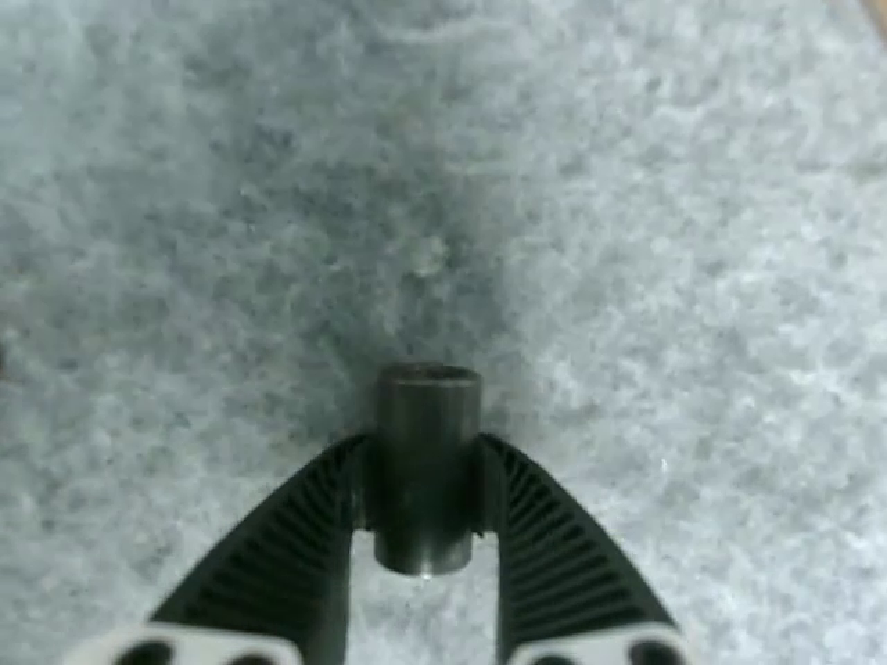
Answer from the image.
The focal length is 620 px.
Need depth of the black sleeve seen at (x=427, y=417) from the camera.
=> roughly 10.8 centimeters
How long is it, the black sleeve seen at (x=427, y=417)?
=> roughly 3.8 centimeters
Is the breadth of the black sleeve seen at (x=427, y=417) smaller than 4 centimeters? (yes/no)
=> yes
